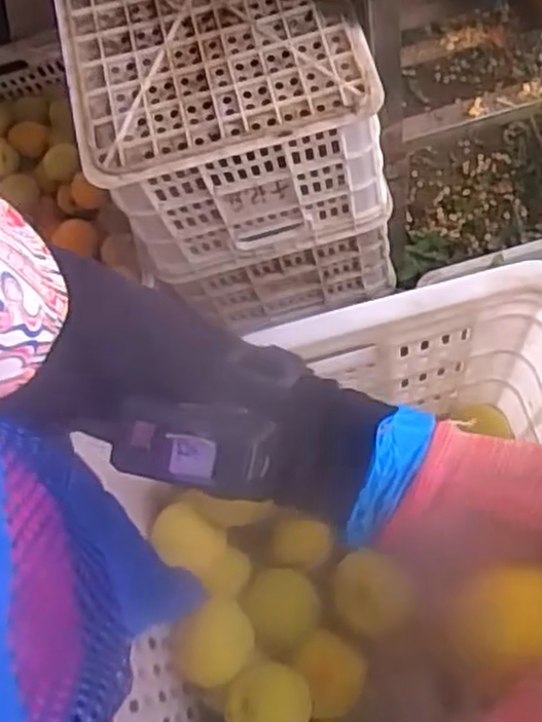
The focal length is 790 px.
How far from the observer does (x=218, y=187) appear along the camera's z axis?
0.93m

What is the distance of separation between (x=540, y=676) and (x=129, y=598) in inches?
6.65

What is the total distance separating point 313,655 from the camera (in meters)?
0.62

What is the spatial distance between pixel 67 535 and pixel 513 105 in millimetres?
992

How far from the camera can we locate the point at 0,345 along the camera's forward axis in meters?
0.34

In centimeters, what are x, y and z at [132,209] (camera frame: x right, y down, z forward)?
(-16.3, -18.4, 94.7)

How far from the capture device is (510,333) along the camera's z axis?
1.799 feet

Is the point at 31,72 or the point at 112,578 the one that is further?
the point at 31,72

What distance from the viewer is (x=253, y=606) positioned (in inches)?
25.57

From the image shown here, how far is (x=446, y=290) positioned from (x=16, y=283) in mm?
255

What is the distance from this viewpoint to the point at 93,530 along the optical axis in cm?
35.7

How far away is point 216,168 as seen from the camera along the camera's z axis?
895mm

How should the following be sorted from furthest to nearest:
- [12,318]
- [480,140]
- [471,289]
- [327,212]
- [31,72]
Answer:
[480,140], [31,72], [327,212], [471,289], [12,318]

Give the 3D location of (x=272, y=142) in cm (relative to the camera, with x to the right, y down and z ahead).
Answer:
(0.1, -24.7, 86.6)

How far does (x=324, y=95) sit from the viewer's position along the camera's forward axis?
0.86 m

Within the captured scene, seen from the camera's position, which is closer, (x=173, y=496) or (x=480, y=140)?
(x=173, y=496)

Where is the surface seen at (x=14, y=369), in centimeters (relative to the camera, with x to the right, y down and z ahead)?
(-10.9, 0.2, 35.5)

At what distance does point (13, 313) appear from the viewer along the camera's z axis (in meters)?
0.33

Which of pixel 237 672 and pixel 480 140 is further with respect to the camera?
pixel 480 140

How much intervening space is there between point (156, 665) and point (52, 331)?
0.32 meters

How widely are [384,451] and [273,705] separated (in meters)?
0.34

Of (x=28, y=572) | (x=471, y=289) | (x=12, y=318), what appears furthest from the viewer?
(x=471, y=289)

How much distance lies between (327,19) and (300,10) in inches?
1.46
